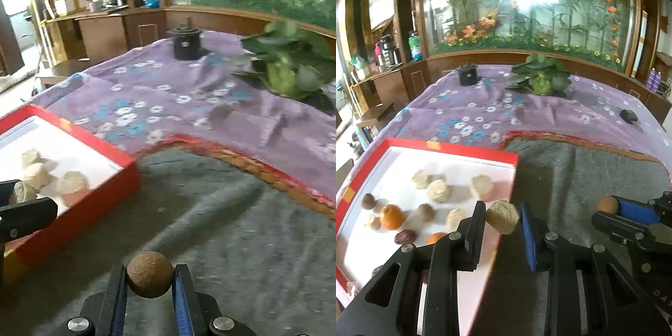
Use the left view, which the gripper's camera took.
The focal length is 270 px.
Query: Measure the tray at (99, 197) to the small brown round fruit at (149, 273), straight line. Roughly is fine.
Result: My estimate is 12 cm.
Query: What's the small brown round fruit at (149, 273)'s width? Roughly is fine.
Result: 2 cm wide.
